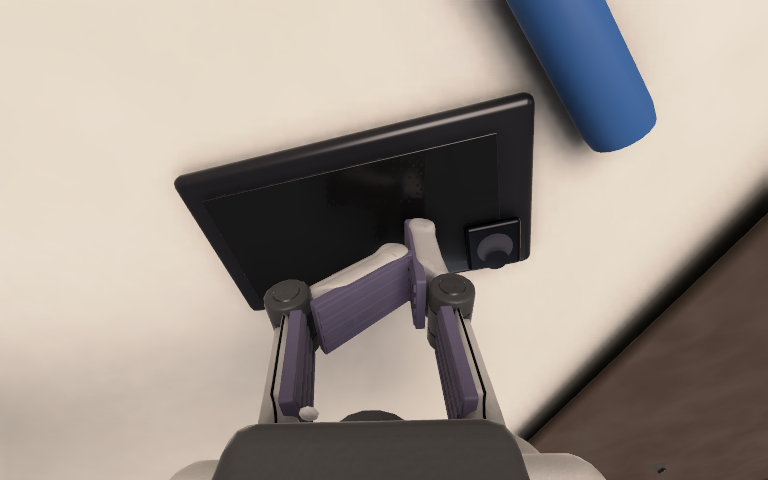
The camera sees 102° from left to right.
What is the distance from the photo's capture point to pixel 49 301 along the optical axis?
0.195m

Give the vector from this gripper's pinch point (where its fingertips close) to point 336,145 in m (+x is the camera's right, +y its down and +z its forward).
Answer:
(-0.022, -0.051, 0.002)

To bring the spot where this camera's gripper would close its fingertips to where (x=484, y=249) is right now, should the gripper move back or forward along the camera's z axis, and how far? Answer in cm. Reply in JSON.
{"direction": "forward", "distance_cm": 2.3}

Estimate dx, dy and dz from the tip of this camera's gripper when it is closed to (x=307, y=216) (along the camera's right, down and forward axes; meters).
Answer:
(-0.038, -0.021, 0.017)

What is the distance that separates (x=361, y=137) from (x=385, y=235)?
50 millimetres

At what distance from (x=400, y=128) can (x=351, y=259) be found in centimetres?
7.2

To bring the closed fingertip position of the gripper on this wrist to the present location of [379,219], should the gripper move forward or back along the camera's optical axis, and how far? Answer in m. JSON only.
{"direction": "forward", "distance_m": 0.019}

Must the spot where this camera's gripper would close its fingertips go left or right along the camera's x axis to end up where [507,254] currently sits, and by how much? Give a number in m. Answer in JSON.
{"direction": "right", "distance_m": 0.063}

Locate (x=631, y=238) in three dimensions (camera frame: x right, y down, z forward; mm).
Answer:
(143, -1, 179)

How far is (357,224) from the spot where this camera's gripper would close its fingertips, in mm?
30

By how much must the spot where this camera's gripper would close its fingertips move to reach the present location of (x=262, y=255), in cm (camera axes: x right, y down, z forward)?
(-6.5, -0.1, 2.9)

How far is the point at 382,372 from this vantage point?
0.241m

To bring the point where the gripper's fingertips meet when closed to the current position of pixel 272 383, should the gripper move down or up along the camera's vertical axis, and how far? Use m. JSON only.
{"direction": "down", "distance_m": 0.026}

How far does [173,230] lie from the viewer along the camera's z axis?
0.170m

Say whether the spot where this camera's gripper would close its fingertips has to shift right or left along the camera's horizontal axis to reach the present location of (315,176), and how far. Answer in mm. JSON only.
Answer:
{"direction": "left", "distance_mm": 32}

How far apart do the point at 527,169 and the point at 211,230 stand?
0.159m

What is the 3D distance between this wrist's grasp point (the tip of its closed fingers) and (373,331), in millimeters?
97

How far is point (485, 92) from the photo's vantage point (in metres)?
0.137

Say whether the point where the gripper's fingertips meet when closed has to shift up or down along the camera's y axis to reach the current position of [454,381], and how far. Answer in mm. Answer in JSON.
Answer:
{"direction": "down", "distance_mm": 26}

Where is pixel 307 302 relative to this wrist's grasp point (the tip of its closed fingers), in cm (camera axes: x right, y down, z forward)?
(-2.5, 1.1, -3.5)
